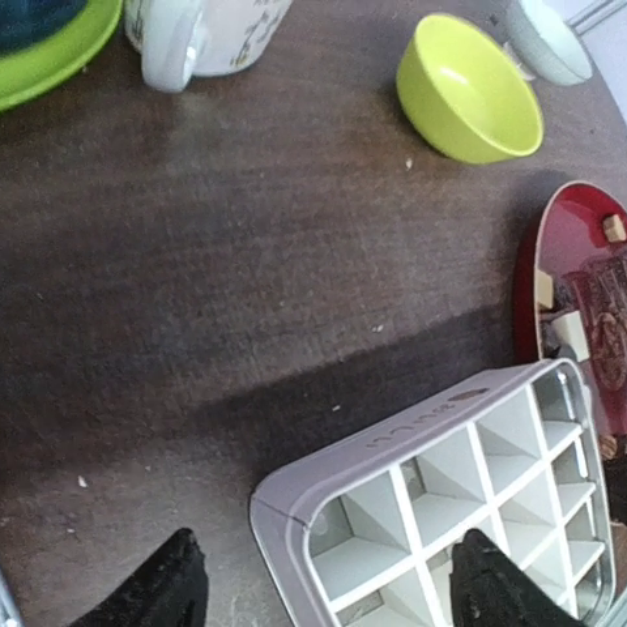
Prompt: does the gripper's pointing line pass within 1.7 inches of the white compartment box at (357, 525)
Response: no

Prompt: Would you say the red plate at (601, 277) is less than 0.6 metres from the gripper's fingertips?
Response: yes

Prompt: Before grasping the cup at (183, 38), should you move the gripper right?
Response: no

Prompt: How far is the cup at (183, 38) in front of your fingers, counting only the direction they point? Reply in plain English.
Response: The gripper's remaining advance to be level with the cup at (183, 38) is 98 millimetres.

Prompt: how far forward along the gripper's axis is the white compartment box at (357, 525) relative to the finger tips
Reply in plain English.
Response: Moving straight along its axis, the tool tip reaches the level of the white compartment box at (357, 525) after 67 millimetres.

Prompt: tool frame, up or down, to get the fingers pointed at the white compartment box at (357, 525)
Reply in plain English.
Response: In the gripper frame, the vertical direction toward the white compartment box at (357, 525) is down.

